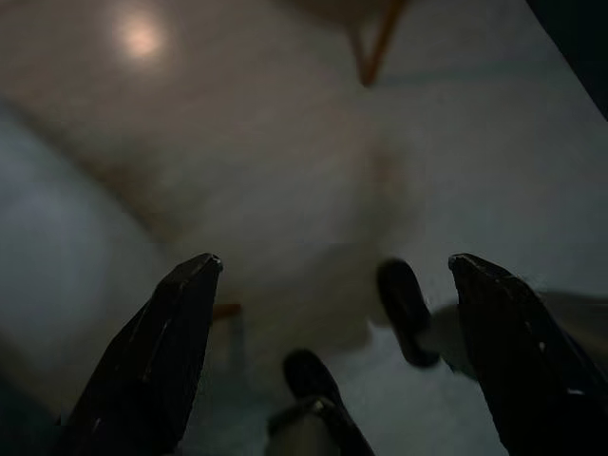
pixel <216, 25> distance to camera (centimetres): 78
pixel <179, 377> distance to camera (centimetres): 8
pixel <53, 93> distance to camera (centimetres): 79
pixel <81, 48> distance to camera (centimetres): 80
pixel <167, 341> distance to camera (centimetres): 7
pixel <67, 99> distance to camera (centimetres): 79
